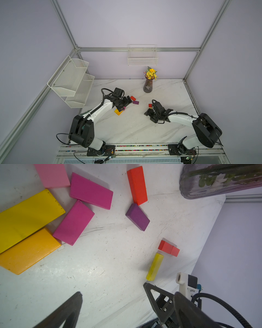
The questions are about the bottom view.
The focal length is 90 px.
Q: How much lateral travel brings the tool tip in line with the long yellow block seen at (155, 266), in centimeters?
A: 8.5cm to the right
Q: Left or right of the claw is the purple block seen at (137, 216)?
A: right
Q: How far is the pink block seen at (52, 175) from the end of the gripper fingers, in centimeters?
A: approx. 15.7cm
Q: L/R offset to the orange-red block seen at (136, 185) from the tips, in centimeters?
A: 1.5cm to the right
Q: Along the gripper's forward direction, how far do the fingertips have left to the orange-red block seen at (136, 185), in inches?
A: approx. 5.6in
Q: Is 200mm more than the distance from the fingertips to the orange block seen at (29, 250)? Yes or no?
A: yes
